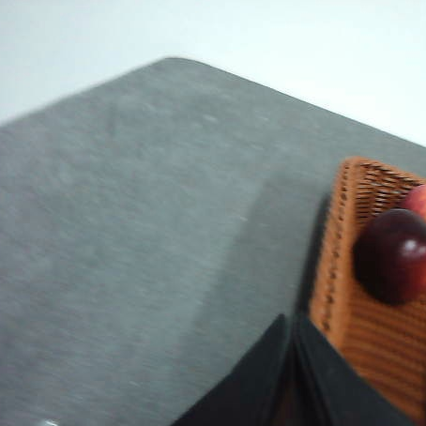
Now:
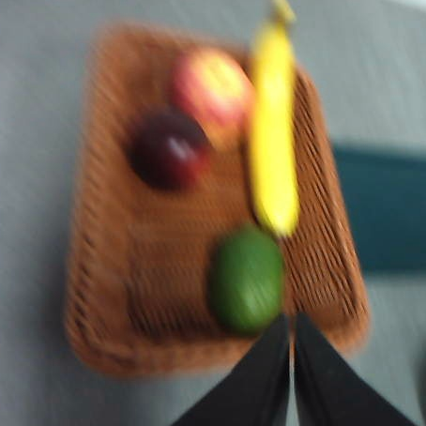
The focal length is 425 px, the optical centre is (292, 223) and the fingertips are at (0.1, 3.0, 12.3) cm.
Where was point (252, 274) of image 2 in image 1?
out of view
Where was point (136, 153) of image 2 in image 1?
[360, 258]
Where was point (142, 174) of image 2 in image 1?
[363, 279]
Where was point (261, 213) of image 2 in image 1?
out of view
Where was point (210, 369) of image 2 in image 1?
out of view
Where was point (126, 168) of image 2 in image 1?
[350, 271]
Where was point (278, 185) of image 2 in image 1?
out of view
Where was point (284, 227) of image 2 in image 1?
out of view
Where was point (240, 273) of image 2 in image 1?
out of view
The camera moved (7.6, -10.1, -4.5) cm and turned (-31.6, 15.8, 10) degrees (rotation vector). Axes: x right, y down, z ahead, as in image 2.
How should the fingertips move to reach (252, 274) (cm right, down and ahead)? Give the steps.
Match in image 1: out of view, so can't triangulate
Estimated depth ≈ 29.8 cm
Right of the camera = (x − centre x) × depth / focal length = (252 − 292) × 29.8 / 425 = -2.8 cm
Down from the camera = (y − centre y) × depth / focal length = (274 − 223) × 29.8 / 425 = 3.6 cm
From the fingertips = (right, down, depth) − fingertips = (-2.8, 3.6, 29.8) − (0.1, 3.0, 12.3) = (-2.9, 0.6, 17.5) cm
Between the fingers? no
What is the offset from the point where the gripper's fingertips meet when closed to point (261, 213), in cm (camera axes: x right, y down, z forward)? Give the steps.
Match in image 1: out of view, so can't triangulate
Estimated depth ≈ 35.8 cm
Right of the camera = (x − centre x) × depth / focal length = (261 − 292) × 35.8 / 425 = -2.6 cm
Down from the camera = (y − centre y) × depth / focal length = (213 − 223) × 35.8 / 425 = -0.8 cm
From the fingertips = (right, down, depth) − fingertips = (-2.6, -0.8, 35.8) − (0.1, 3.0, 12.3) = (-2.7, -3.8, 23.5) cm
Between the fingers? no
